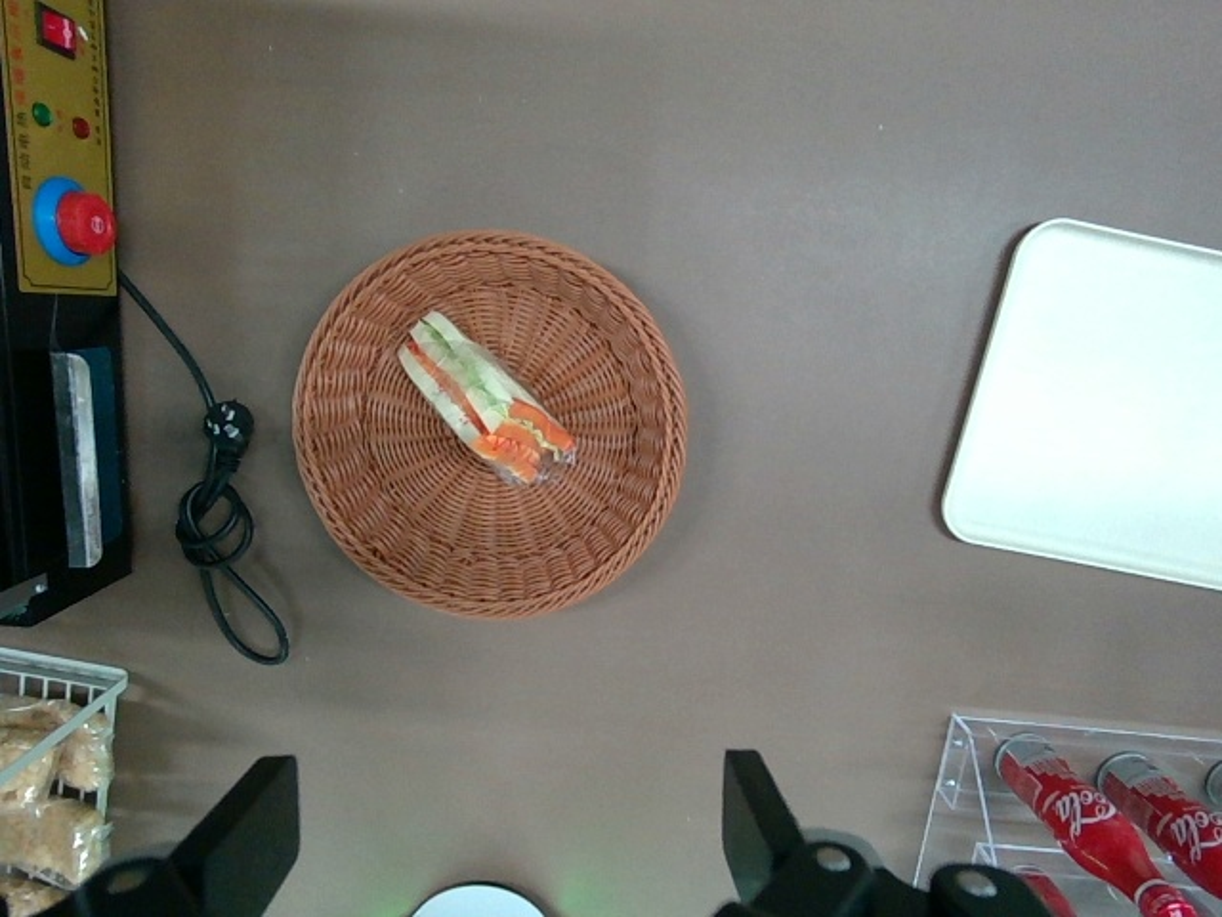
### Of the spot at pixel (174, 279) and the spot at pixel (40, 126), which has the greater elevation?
spot at pixel (40, 126)

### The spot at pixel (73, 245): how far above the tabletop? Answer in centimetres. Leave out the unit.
8.1

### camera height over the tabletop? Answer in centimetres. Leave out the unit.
60.4

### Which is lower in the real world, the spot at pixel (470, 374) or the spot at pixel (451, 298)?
spot at pixel (451, 298)

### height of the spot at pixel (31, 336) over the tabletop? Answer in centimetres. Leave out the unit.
11.0

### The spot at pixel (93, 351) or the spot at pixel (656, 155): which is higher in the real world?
spot at pixel (93, 351)

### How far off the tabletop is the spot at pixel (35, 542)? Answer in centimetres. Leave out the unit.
11.0

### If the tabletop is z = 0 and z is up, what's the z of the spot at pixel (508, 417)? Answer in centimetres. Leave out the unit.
9.1

